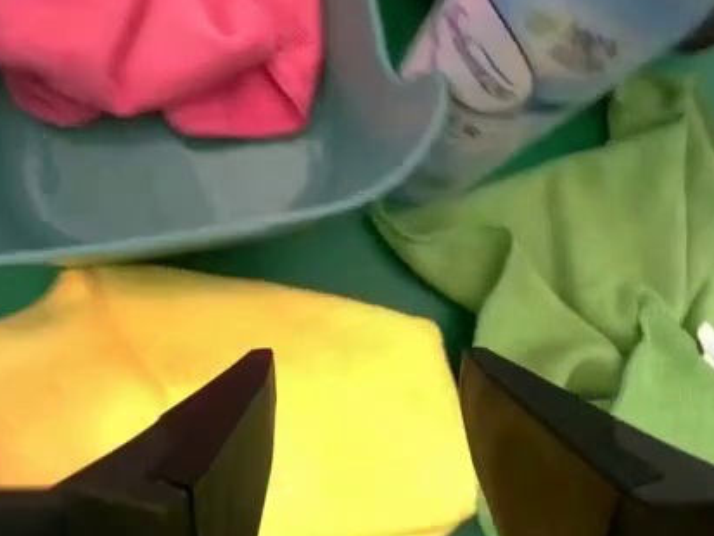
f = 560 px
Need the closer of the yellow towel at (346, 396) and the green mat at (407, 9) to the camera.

The yellow towel.

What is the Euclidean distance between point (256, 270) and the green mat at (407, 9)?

Roughly 16.4 cm.

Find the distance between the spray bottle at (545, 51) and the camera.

Roughly 15.5 cm.

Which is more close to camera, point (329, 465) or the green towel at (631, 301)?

Point (329, 465).

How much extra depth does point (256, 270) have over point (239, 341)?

Roughly 4.1 cm.

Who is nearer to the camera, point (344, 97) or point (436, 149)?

Point (436, 149).

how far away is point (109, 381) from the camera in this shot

Roughly 23.4 cm.

